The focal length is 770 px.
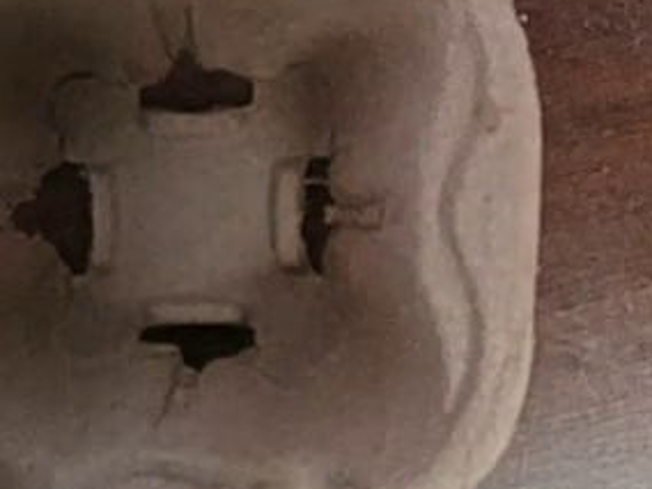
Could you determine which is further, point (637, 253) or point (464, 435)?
point (637, 253)

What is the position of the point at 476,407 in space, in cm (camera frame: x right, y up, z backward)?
(2.1, -2.2, -10.5)

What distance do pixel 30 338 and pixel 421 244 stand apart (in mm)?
78

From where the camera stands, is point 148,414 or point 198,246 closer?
point 148,414

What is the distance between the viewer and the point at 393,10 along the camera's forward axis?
4.47 inches

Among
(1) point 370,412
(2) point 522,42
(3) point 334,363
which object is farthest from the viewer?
(3) point 334,363

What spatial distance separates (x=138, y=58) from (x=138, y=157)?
2.0 centimetres

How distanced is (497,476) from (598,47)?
0.293 feet

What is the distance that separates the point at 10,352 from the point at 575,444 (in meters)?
0.11

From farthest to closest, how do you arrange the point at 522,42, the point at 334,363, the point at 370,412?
the point at 334,363, the point at 370,412, the point at 522,42

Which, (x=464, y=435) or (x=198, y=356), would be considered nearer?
(x=464, y=435)

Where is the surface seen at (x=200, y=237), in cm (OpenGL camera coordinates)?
(-2.4, 0.1, -14.7)

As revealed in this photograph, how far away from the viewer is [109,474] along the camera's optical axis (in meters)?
0.11

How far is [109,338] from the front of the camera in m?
0.15

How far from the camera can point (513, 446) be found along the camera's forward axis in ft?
0.49

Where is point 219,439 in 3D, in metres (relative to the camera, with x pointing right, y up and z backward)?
(-0.016, -0.030, -0.117)

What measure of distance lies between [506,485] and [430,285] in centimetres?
6.4

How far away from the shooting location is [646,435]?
152mm

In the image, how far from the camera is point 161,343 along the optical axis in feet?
0.48

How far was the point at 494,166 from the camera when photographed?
104 mm

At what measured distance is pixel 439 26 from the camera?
0.356ft

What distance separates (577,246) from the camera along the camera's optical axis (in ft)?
0.49
